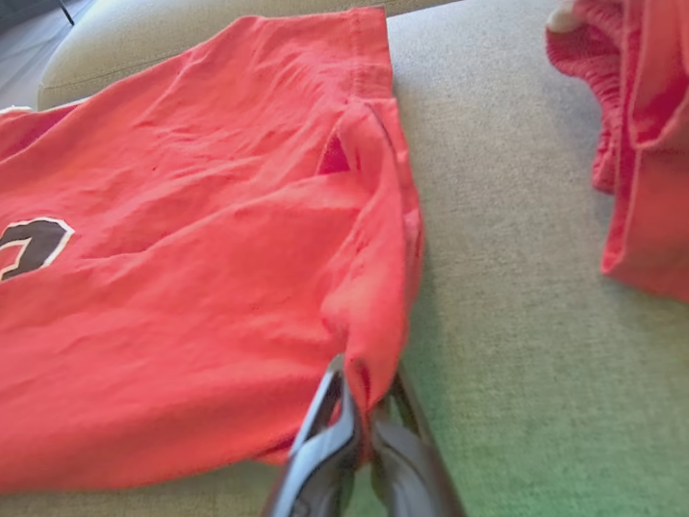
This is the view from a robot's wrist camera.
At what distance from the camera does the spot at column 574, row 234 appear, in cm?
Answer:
14.2 cm
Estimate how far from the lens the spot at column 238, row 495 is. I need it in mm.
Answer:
113 mm
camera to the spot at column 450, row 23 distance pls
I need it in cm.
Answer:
28.1 cm
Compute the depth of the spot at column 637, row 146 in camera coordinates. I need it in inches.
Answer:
4.1 in
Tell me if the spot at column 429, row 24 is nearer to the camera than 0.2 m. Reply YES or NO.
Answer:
NO
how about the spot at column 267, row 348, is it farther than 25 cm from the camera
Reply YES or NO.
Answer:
NO
